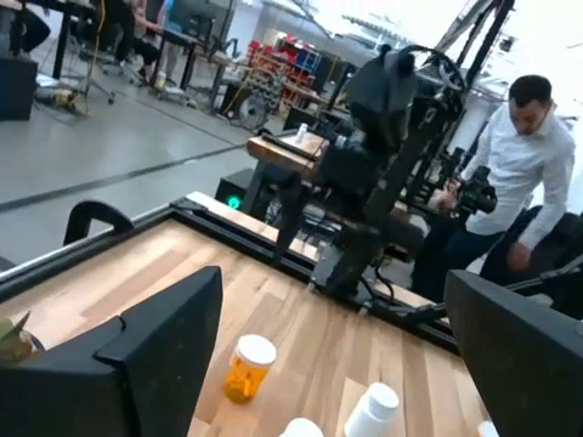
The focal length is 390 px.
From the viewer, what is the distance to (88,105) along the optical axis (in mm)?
4176

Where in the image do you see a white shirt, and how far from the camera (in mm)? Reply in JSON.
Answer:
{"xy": [515, 170], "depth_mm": 1794}

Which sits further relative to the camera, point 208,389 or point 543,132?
point 543,132

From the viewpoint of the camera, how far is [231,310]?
1.995 feet

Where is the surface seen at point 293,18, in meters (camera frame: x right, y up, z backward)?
(0.027, 2.422, -4.767)

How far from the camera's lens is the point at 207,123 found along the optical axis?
17.542 feet

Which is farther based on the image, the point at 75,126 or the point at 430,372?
the point at 75,126

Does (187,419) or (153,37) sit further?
(153,37)

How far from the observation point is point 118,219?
25.64 inches

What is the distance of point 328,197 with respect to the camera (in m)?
0.445

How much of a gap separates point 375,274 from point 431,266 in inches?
59.95

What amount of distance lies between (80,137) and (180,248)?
3117mm

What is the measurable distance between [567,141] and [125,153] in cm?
314.1

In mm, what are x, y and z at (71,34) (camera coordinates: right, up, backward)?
(-2125, 1776, -3844)

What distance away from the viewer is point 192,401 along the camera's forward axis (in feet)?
0.288

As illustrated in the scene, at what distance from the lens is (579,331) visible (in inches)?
2.70

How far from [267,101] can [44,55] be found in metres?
2.393

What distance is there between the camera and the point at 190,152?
404.2cm
